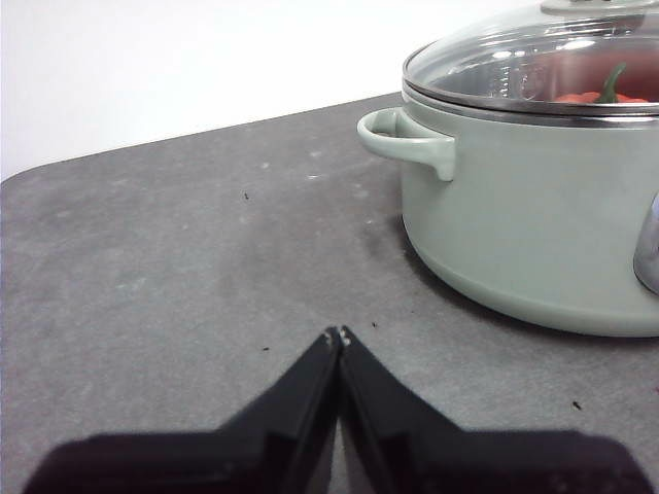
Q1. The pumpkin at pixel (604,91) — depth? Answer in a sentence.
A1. The camera is 32.2 centimeters from the pumpkin at pixel (604,91).

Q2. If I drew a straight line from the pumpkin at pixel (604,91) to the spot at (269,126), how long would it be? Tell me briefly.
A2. ~51.8 centimeters

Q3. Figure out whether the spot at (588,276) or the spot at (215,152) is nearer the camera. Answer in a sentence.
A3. Pretty sure it's the spot at (588,276).

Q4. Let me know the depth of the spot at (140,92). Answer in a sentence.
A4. I'd estimate 70.8 centimeters.

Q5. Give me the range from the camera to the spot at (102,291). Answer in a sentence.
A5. The camera is 39.7 centimeters from the spot at (102,291).

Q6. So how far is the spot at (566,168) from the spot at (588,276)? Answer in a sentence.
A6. That's roughly 5.8 centimeters.

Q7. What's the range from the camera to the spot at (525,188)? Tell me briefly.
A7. Approximately 22.7 centimeters.

